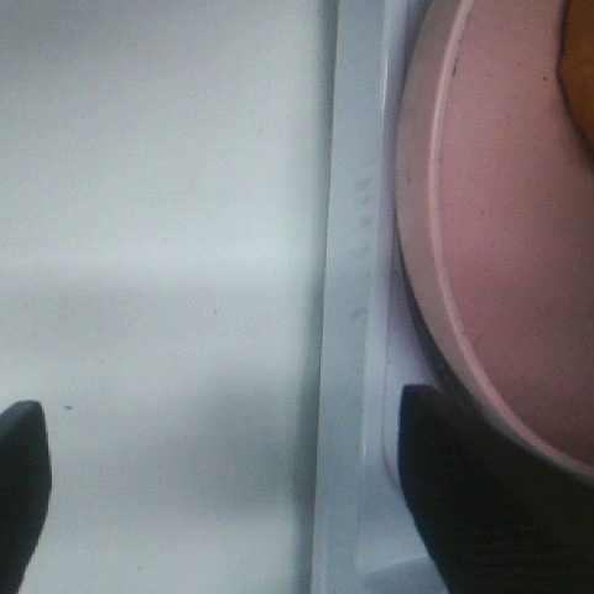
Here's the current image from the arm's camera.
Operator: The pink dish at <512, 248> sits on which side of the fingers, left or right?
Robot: Horizontally, the pink dish at <512, 248> is offset from the gripper to the right.
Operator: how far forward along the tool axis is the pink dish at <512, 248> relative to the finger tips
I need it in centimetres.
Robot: The pink dish at <512, 248> lies ahead of the gripper tips, along the gripper axis, by 8.9 cm.
